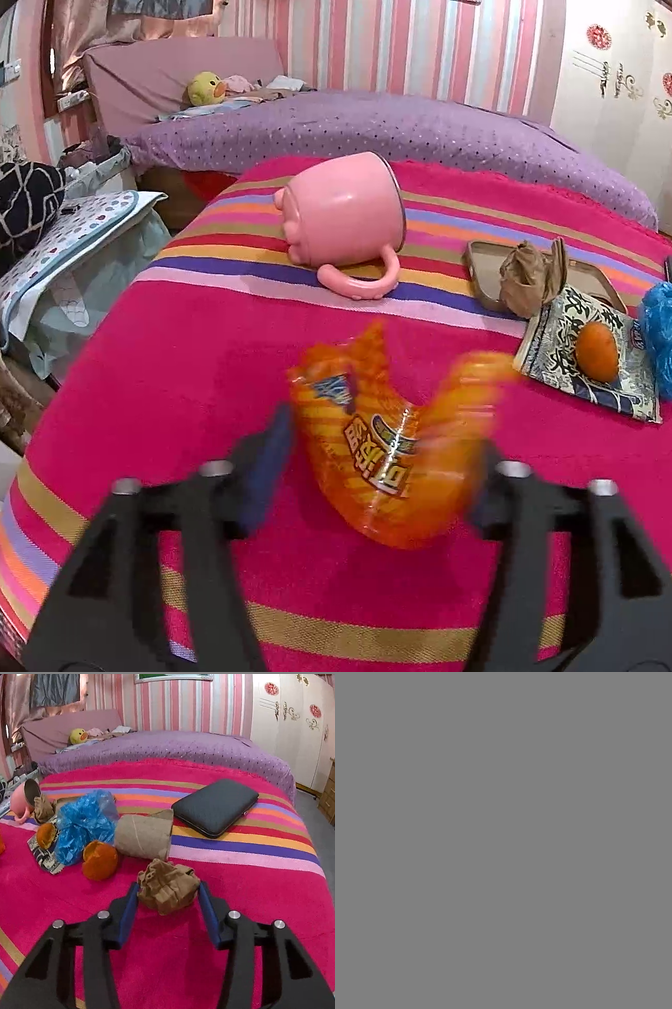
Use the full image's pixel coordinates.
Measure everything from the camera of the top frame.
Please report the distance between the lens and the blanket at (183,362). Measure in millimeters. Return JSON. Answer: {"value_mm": 166}
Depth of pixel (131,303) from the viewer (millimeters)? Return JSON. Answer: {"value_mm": 200}
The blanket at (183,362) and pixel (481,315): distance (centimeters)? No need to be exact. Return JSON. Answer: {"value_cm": 18}
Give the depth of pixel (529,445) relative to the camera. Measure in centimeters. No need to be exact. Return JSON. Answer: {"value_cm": 13}
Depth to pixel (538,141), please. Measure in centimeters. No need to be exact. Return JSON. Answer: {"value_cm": 88}
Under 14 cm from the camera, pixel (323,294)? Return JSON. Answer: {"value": false}
